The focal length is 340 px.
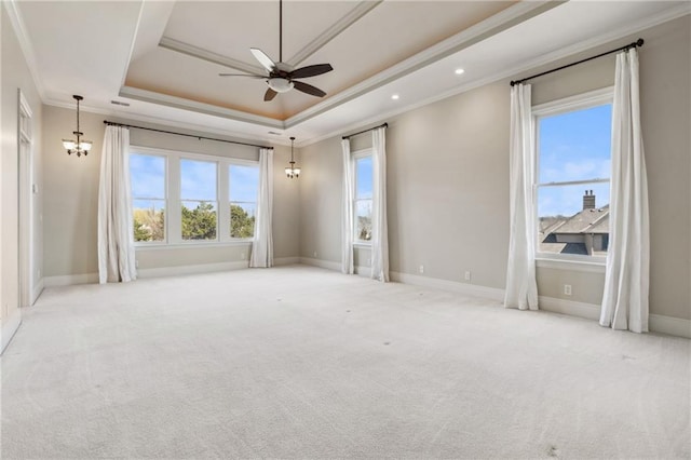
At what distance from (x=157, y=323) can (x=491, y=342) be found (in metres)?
3.65

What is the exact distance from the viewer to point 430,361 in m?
2.85

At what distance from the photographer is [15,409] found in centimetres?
208

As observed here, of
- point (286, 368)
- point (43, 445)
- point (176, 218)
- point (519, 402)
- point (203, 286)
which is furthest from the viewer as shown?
point (176, 218)

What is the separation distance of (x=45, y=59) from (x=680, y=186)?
7617mm

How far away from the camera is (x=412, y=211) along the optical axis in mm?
6172

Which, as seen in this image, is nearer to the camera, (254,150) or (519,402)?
(519,402)

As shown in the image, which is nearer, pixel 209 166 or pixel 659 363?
pixel 659 363

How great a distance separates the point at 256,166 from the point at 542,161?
248 inches

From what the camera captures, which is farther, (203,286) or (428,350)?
(203,286)

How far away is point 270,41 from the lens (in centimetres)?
538

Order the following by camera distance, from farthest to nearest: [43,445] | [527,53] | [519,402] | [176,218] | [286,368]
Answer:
[176,218] > [527,53] > [286,368] > [519,402] > [43,445]

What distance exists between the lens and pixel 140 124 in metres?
6.85

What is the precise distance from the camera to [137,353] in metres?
3.00

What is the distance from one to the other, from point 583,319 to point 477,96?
341 cm

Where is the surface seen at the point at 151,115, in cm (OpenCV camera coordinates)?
(-386, -229, 671)

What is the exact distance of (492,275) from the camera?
16.4 feet

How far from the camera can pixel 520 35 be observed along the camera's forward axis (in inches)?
153

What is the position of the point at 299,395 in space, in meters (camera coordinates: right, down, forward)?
(-0.31, 1.13, 2.29)

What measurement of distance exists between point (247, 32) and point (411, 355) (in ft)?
16.8

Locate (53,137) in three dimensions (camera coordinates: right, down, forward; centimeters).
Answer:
(-515, -163, 593)

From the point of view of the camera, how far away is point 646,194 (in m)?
3.55

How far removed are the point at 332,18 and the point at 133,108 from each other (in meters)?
4.15
